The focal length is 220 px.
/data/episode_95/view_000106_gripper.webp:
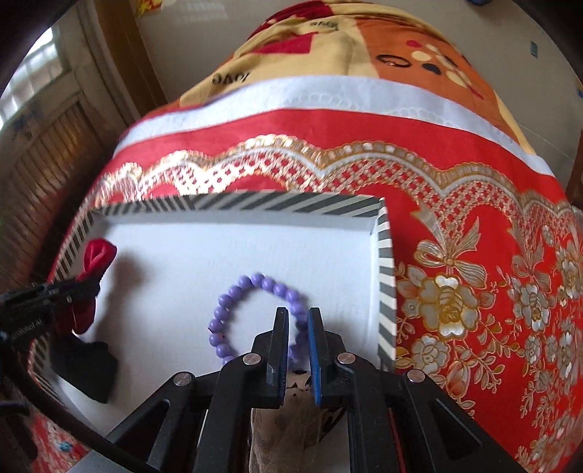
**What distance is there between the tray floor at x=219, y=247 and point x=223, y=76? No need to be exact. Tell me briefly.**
Straight-line distance, the tray floor at x=219, y=247 to point x=223, y=76: 24 cm.

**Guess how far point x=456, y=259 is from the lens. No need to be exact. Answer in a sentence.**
The depth of point x=456, y=259 is 14 cm.

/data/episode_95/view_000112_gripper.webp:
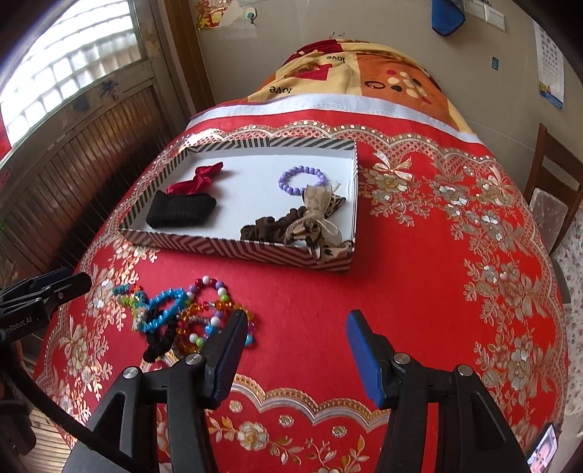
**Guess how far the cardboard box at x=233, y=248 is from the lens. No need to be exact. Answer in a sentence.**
Looking through the camera, the cardboard box at x=233, y=248 is about 23 cm away.

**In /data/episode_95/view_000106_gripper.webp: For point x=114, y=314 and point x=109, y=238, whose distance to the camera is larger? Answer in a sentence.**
Between point x=114, y=314 and point x=109, y=238, the one lying at greater depth is point x=109, y=238.

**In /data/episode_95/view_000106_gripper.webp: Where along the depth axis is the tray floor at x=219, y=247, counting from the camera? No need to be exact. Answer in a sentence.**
From where the picture was taken, the tray floor at x=219, y=247 is about 17 cm away.

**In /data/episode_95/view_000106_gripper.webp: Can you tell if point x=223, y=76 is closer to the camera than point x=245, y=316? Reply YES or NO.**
NO

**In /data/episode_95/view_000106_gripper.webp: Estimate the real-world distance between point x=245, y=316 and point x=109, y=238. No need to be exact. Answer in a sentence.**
Taking depth into account, point x=245, y=316 and point x=109, y=238 are 21 cm apart.

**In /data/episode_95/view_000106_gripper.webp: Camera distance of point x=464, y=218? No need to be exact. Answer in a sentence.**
Point x=464, y=218 appears at a camera distance of 15 cm.

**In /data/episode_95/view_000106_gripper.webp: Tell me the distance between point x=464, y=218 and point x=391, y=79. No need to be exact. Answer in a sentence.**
Taking depth into account, point x=464, y=218 and point x=391, y=79 are 16 cm apart.

